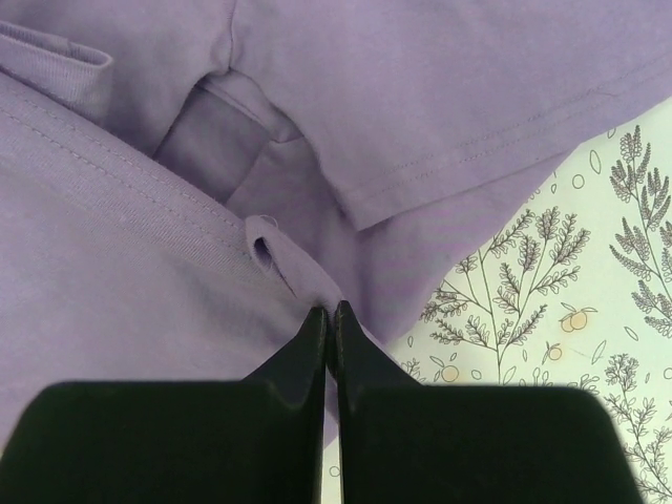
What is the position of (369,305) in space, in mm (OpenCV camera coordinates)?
(15, 22, 187)

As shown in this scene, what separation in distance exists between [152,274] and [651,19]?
0.234 metres

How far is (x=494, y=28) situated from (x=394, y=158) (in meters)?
0.066

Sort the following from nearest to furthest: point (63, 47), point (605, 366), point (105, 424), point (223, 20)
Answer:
1. point (105, 424)
2. point (63, 47)
3. point (223, 20)
4. point (605, 366)

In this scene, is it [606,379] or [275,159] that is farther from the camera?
[606,379]

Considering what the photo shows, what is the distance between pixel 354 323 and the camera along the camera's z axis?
0.385 ft

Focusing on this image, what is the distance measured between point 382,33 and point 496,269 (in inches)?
4.63

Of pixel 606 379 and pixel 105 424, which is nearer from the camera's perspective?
pixel 105 424

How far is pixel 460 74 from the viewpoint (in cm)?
17.5

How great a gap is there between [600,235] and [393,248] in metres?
0.101

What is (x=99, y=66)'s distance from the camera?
0.116 metres

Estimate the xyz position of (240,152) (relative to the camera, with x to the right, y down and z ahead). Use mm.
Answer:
(-42, -45, 180)

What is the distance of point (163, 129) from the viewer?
0.555 feet

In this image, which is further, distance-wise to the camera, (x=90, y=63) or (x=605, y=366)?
(x=605, y=366)

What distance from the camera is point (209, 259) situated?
0.456 feet

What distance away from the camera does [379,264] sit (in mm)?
185

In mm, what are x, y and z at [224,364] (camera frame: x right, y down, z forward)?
(-50, 48, 184)

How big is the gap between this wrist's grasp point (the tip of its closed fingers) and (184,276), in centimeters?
6.0

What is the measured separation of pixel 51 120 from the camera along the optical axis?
0.118 metres

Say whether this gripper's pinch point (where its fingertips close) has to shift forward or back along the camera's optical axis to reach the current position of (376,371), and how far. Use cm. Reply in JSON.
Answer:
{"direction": "back", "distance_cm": 6.5}

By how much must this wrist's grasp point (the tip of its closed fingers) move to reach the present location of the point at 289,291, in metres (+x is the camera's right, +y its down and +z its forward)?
(-0.015, -0.007, -0.005)

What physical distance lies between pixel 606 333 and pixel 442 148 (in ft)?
0.417

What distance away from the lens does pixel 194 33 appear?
6.29 inches

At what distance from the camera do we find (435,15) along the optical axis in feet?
0.551

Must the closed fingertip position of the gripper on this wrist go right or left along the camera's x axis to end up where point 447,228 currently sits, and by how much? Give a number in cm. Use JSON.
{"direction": "right", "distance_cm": 5.1}

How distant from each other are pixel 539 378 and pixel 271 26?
0.209m

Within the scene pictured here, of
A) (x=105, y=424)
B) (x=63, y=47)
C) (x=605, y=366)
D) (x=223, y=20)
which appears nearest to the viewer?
(x=105, y=424)
